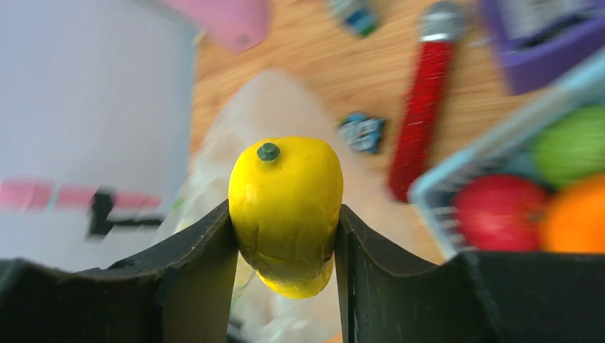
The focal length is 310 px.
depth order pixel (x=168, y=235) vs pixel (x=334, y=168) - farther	Pixel (x=168, y=235).
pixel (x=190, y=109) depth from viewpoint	825 mm.
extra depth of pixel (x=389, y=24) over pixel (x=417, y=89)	72 mm.
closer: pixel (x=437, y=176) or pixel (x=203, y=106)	Pixel (x=437, y=176).
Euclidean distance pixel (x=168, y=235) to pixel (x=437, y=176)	351 mm.
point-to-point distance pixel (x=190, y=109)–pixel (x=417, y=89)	647 mm.
